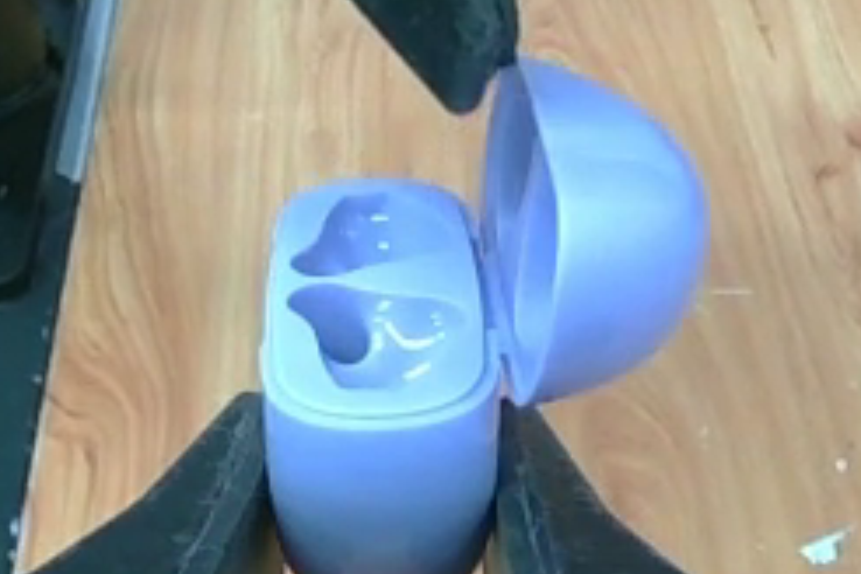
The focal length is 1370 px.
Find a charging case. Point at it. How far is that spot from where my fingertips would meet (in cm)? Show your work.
Where the fingertips would meet: pixel (389, 433), depth: about 14.9 cm
Charging case: pixel (414, 313), depth: about 11.8 cm
Ahead = object depth - fingertip depth = 11.8 - 14.9 = -3.1 cm
Right of the fingertips: about 0.4 cm
Down from the fingertips: about -1.4 cm
Straight-line distance = sqrt(ahead^2 + right^2 + down^2) = sqrt((-3.1)^2 + 0.4^2 + (-1.4)^2) = 3.4 cm
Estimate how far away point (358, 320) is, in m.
0.119
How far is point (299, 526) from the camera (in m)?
0.114
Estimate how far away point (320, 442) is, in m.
0.109
